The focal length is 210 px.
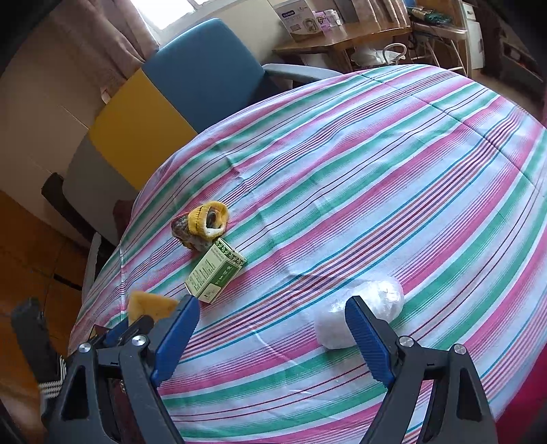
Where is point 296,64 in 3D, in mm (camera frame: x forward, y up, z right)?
(826, 929, 131)

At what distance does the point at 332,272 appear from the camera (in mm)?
187

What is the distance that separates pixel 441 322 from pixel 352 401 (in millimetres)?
94

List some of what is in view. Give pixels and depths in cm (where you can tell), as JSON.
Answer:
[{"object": "green box", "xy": [215, 271], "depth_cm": 21.7}, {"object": "sponge", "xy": [150, 305]}]

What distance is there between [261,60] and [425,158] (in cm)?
106.5

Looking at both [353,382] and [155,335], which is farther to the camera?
[353,382]

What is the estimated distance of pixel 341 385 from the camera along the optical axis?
133 mm

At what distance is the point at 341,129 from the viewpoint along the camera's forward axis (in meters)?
0.261

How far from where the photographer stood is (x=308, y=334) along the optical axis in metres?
0.169

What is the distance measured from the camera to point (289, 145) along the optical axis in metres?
0.299

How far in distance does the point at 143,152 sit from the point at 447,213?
953 millimetres

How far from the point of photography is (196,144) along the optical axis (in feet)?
1.136

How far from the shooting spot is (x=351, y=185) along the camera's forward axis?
21.9cm

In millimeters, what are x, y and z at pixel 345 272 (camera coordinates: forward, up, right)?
(181, -31, 67)

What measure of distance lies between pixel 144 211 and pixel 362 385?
0.459 m

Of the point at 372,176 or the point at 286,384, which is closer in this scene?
the point at 286,384

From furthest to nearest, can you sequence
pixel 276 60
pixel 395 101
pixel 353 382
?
pixel 276 60 → pixel 395 101 → pixel 353 382

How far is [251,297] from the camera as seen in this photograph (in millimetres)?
215
